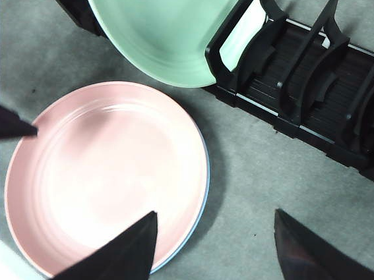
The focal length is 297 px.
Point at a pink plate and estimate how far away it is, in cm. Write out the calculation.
Position in the image: (104, 176)
Edge pixels: (6, 182), (208, 174)
Size in the image = sqrt((208 - 6)^2 + (182 - 174)^2) = 202 px
Actual size ≈ 20.3 cm
Depth = focal length * actual size / size in the image = 297 * 20.3 / 202 = 29.8 cm
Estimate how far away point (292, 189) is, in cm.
29.1
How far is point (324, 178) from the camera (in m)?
0.289
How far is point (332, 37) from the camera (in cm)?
29.5
